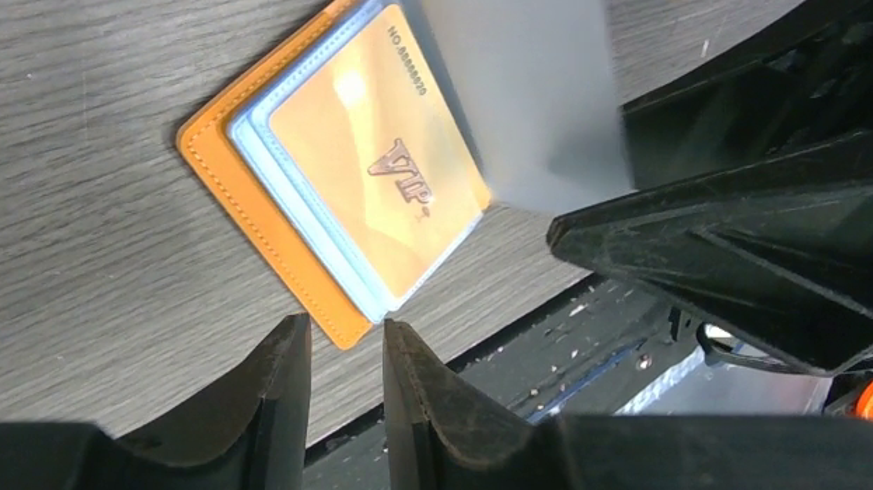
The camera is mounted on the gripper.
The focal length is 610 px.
1. Hey, can you tell me whether the card holder at [311, 262] is to the left of the gripper?
Yep.
2. Does the gripper's pointing line miss the tan card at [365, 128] by more than 3 cm?
Nope.
3. The card holder at [311, 262] is the goal: which vertical direction on screen gets the tan card there?
Down.
